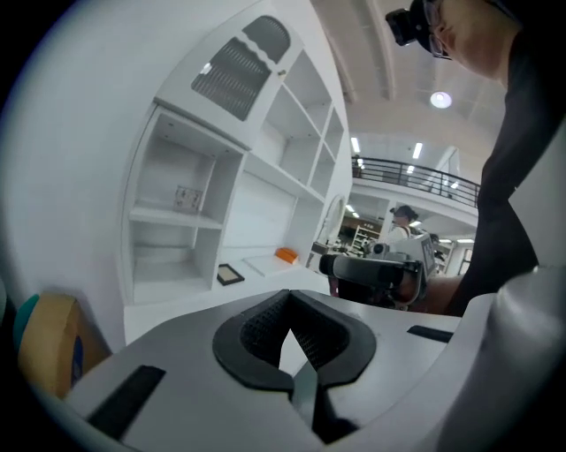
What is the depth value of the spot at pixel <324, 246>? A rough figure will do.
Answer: About 152 centimeters from the camera.
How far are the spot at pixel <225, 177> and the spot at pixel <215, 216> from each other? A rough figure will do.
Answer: Best guess: 14 centimeters.
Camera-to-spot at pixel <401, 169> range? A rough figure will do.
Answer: It's 315 centimeters away.
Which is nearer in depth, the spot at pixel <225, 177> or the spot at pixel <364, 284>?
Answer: The nearer one is the spot at pixel <364, 284>.
